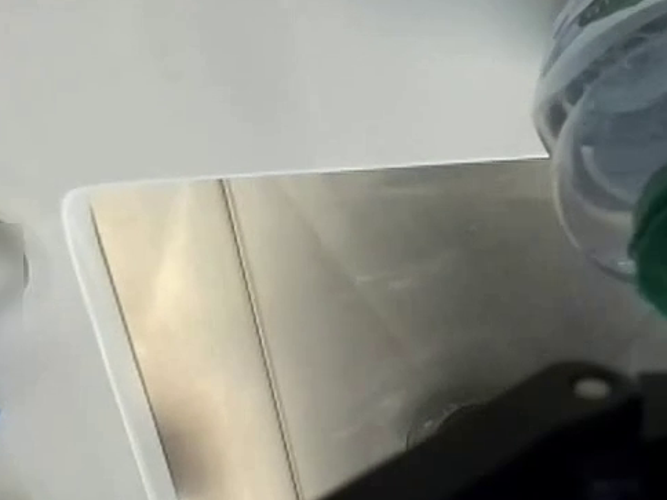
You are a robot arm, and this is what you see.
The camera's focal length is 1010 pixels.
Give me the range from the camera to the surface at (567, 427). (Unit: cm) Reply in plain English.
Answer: The surface at (567, 427) has a depth from the camera of 10.9 centimeters.
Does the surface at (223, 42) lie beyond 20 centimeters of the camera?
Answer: yep
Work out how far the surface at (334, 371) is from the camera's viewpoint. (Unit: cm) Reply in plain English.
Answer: The surface at (334, 371) appears at a camera distance of 68.5 centimeters.
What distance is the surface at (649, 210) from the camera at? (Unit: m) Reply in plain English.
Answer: The estimated depth of the surface at (649, 210) from the camera is 0.172 meters.
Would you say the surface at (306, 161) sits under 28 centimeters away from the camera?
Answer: nope
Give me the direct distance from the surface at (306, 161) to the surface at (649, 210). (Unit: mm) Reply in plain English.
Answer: Straight-line distance, the surface at (306, 161) to the surface at (649, 210): 263 millimeters.
